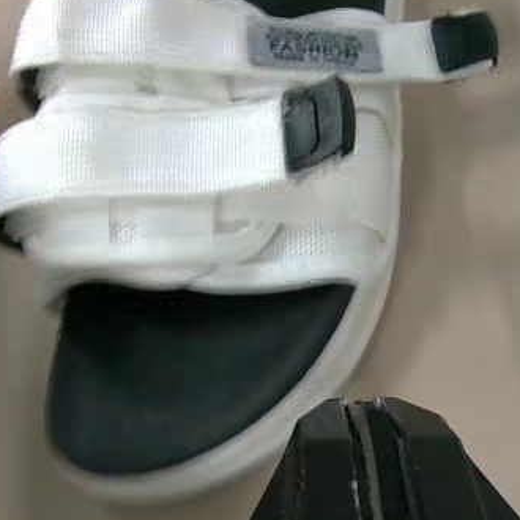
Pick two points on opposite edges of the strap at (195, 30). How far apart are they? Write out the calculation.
Physical span ≈ 12.1 cm
Endpoints: (19, 33), (493, 27)
Apparent span = √((493 - 19)² + (33 - 27)²) = 474 px
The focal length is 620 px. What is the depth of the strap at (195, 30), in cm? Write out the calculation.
Depth = focal length · physical span / apparent span = 620 · 12.1 / 474 = 15.8 cm
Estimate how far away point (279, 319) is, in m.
0.149
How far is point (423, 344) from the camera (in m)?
0.146
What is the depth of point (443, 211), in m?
0.161
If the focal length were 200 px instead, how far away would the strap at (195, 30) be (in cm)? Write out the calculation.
Depth = focal length · physical span / apparent span = 200 · 12.1 / 474 = 5.1 cm
